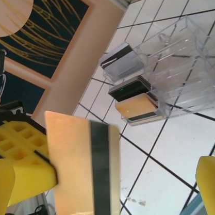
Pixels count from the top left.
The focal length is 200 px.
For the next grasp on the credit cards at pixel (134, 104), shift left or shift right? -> right
